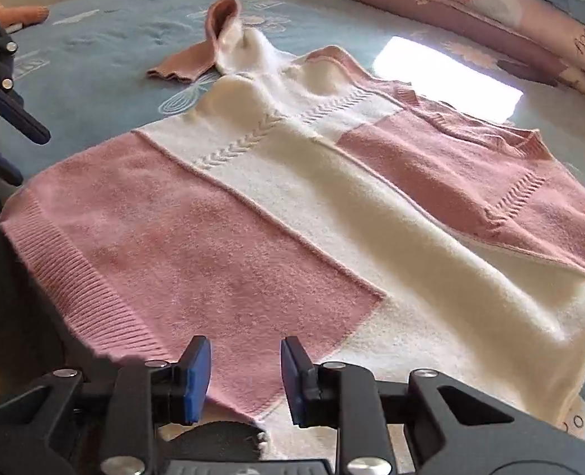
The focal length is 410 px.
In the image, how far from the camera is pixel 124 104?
457 millimetres

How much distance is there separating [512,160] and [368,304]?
0.971 feet

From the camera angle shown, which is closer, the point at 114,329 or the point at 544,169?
the point at 114,329

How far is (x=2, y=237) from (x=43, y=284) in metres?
0.170

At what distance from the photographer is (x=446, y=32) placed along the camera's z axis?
3.015 feet

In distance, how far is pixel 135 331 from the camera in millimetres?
233

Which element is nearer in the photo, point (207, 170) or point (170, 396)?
point (170, 396)

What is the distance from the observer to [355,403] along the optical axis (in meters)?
0.083

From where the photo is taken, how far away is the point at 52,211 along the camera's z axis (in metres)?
0.305

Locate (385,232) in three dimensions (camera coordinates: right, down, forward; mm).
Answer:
(70, -4, 309)

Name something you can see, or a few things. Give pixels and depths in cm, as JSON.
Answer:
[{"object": "rolled floral quilt", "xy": [457, 6], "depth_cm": 89.4}, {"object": "bed", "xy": [127, 18], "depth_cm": 79.2}]

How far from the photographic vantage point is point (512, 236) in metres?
0.285

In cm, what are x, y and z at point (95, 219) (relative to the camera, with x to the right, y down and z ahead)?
(-15.5, -1.5, 30.2)

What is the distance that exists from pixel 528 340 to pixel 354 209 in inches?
6.55

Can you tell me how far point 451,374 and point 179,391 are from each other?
183 mm

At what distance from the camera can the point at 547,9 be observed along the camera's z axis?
0.727 meters

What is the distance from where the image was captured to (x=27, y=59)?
603 mm

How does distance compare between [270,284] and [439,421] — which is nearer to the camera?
[439,421]
